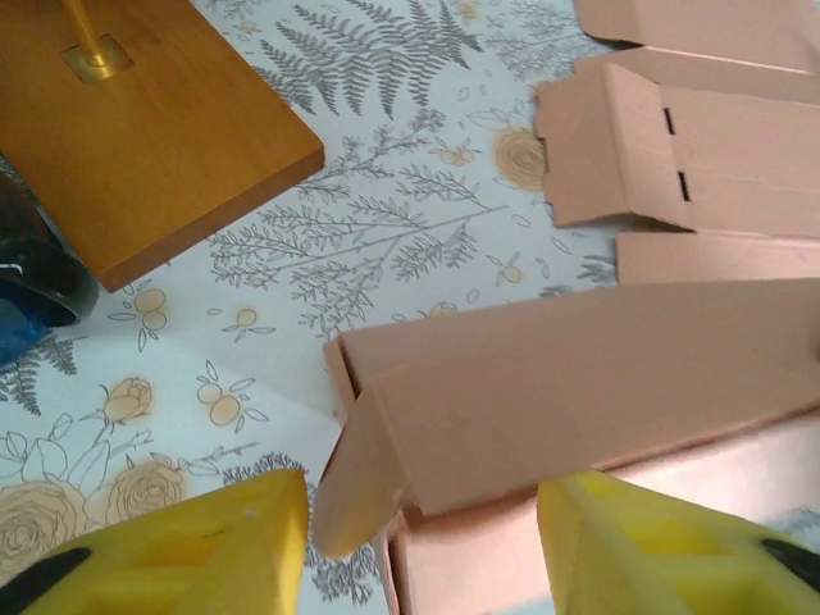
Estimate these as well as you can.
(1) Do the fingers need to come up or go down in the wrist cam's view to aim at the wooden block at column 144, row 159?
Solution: up
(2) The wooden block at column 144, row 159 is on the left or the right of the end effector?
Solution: left
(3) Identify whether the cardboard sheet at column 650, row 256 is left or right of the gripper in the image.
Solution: right
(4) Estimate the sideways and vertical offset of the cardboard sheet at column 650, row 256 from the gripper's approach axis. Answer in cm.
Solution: 12.5 to the right, 2.1 down
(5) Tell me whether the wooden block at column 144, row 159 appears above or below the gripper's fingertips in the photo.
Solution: above
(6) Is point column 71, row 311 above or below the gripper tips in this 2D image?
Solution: above
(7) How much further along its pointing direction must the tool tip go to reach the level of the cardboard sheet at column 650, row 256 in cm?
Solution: 18.6
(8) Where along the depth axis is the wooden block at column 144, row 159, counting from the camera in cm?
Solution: 22.9
